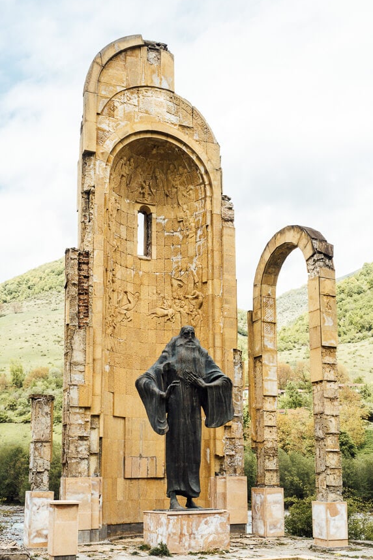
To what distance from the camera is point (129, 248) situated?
55.4 ft

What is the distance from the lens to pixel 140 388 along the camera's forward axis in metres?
11.5

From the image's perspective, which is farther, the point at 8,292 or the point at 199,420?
the point at 8,292

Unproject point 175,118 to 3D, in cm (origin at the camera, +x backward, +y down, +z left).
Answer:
(-1720, -411, 27)

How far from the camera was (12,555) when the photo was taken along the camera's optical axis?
750cm

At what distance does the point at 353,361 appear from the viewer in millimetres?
53778

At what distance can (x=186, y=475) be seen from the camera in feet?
37.5

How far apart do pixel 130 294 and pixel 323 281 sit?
4999 millimetres

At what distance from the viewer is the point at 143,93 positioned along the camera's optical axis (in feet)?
55.7

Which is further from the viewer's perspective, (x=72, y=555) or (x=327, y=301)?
(x=327, y=301)

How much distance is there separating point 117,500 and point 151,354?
354 centimetres

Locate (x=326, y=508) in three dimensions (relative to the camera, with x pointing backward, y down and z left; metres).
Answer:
(-12.43, 4.22, -2.59)

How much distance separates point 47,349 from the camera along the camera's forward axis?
52.7 meters

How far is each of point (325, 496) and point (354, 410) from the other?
28.7 m

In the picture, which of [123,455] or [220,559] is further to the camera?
[123,455]

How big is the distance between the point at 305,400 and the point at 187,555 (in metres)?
34.1

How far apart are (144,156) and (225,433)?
7203 millimetres

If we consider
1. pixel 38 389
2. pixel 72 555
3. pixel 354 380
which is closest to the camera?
pixel 72 555

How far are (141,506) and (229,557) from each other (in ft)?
17.6

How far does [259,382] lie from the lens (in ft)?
52.9

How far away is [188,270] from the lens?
56.2 ft

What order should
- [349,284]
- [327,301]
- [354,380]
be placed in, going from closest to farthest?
[327,301] → [354,380] → [349,284]

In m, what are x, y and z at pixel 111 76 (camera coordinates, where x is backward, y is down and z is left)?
(-16.67, -5.03, 1.84)
